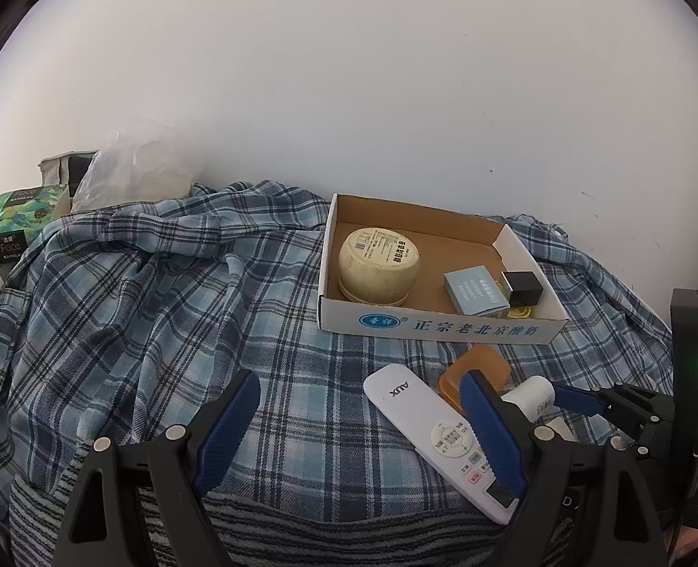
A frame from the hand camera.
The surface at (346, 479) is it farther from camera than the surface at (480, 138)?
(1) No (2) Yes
1
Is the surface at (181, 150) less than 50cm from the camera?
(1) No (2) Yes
2
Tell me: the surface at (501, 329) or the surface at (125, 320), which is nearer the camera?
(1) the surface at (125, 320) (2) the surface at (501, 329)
1
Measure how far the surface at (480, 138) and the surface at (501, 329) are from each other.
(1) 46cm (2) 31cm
2
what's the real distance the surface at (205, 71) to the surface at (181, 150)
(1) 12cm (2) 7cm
1
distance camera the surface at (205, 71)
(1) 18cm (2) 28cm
2
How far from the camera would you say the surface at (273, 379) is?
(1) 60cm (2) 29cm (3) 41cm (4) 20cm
4
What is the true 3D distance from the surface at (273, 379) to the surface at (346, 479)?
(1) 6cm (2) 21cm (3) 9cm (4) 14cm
3
